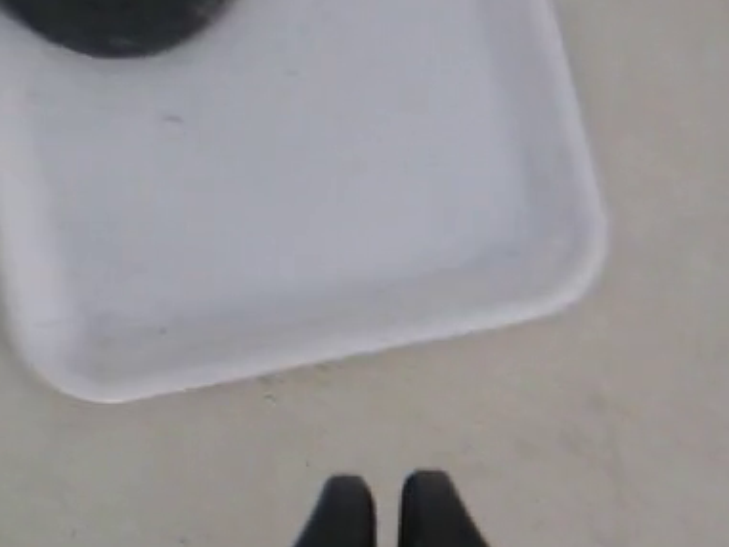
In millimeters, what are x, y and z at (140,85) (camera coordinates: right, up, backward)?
(-76, 64, -325)

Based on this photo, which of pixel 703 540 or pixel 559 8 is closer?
pixel 703 540

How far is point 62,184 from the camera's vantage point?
32.0cm

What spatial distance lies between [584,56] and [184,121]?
0.139 meters

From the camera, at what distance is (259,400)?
0.309 m

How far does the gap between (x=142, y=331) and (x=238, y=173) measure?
2.43 inches

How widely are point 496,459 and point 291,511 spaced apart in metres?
0.068

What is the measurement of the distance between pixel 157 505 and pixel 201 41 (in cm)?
15.6

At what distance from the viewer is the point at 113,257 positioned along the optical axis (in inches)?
12.46

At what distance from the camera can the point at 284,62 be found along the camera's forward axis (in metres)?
0.326

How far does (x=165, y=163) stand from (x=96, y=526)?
0.395ft

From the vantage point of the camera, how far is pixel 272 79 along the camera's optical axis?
0.325 metres

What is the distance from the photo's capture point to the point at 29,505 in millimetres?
304

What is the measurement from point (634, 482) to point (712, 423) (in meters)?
0.033

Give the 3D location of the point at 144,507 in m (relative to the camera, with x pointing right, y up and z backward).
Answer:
(-0.070, -0.075, -0.304)

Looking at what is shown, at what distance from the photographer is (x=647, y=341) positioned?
312 mm

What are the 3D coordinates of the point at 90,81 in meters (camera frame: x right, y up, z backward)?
(-0.092, 0.065, -0.325)

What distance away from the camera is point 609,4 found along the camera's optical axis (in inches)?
12.97

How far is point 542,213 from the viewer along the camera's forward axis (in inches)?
12.53
